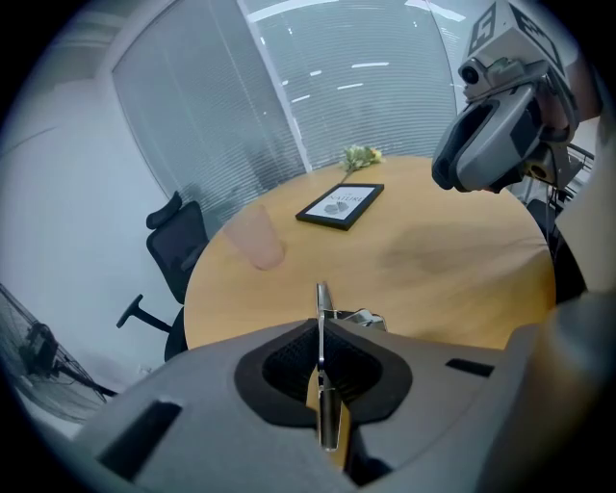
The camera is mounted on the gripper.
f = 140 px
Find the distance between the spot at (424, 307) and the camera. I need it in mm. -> 129mm
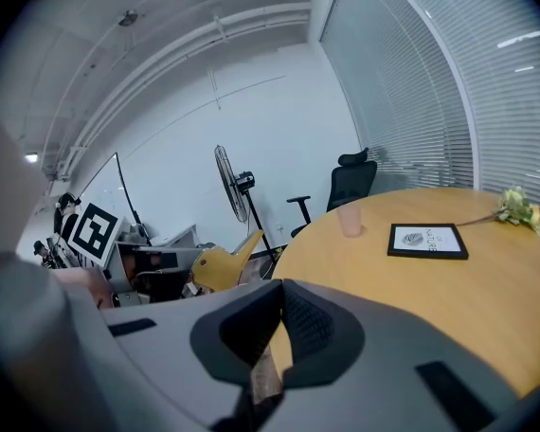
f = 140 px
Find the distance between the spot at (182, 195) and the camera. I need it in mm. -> 1733mm
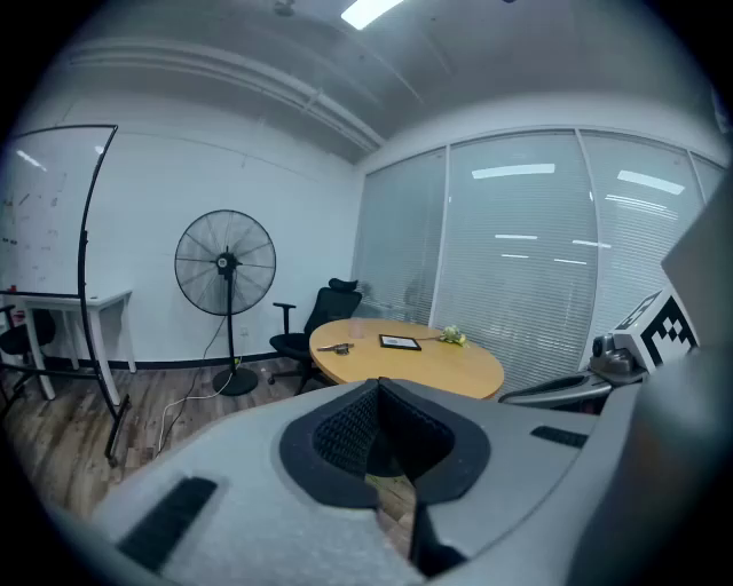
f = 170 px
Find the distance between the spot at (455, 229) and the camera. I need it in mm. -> 1190mm
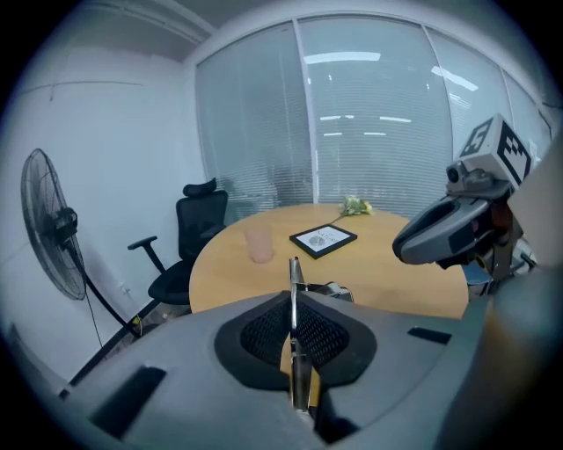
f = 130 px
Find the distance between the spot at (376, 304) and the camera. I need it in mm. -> 210mm
